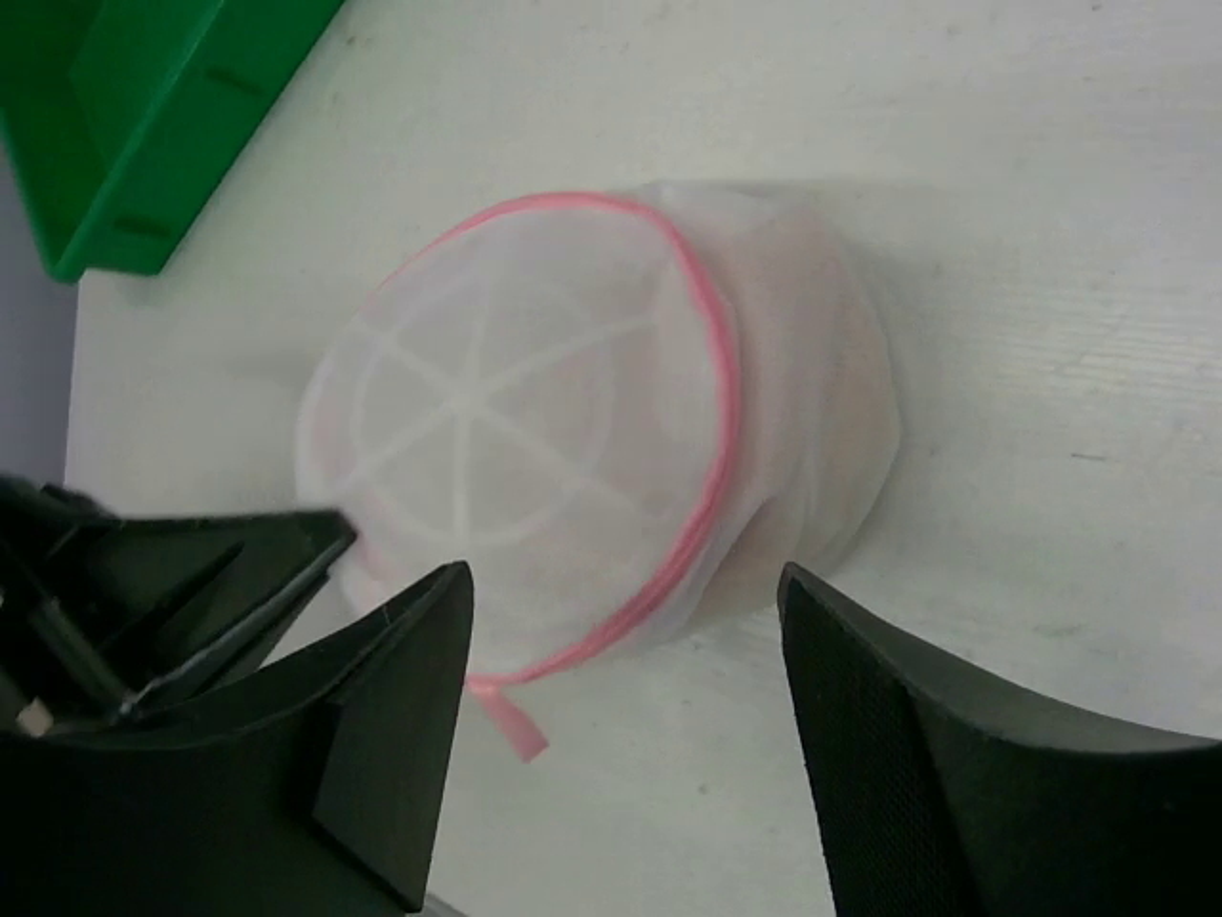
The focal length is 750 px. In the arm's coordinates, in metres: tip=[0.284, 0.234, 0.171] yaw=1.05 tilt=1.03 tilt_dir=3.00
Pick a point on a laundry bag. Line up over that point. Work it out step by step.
Laundry bag: pixel (617, 400)
Where the gripper would land: (787, 539)
Gap right in the picture ≈ -0.035 m
Gap up in the picture ≈ 0.040 m
Picture right, in the arm's axes = (cos(yaw), sin(yaw)) = (cos(1.05), sin(1.05)) = (0.498, 0.867)
Picture up, in the arm's axes = (-sin(yaw), cos(yaw)) = (-0.867, 0.498)
Move = gap right × picture right + gap up × picture up = -0.035 × (0.498, 0.867) + 0.040 × (-0.867, 0.498) = (-0.052, -0.010) m
New position = tip + move = (0.284, 0.234) + (-0.052, -0.010) = (0.232, 0.224) m
Distance to move = √((-0.052)² + (-0.010)²) = 0.053 m
Lined up already (within 0.02 m)? 0.053 ≥ 0.02, so no
